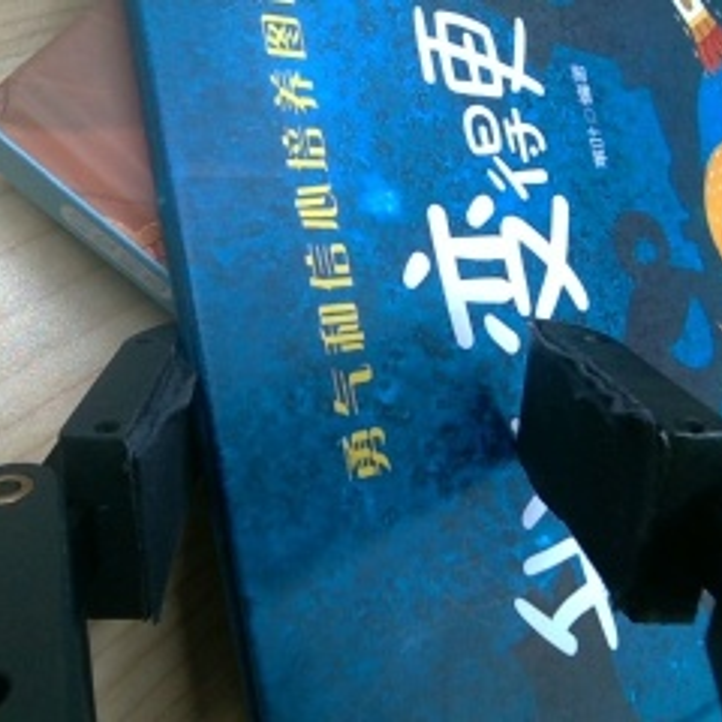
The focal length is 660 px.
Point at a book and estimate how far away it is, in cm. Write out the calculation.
Position in the image: (55, 121)
Endpoints: (4, 177), (146, 152)
Size in the image = √((146 − 4)² + (177 − 152)²) = 144 px
True size ≈ 2.0 cm
Depth = focal length × true size ÷ size in the image = 660 × 2.0 ÷ 144 = 9.2 cm
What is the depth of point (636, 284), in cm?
12.9
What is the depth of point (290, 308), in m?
0.094
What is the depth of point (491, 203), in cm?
11.5
